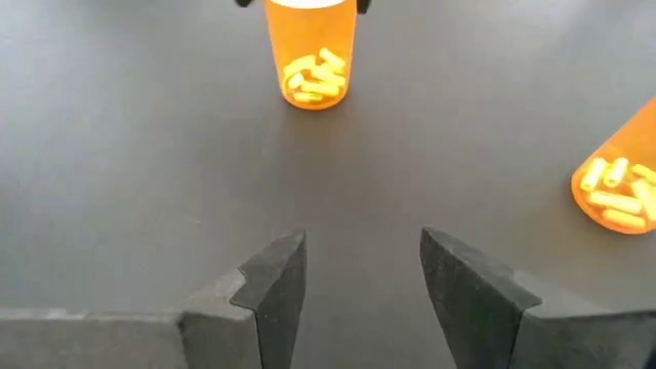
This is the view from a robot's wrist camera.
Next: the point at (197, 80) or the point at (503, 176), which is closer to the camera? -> the point at (503, 176)
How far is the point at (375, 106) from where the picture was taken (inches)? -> 7.3 inches
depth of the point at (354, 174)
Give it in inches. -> 6.3 inches
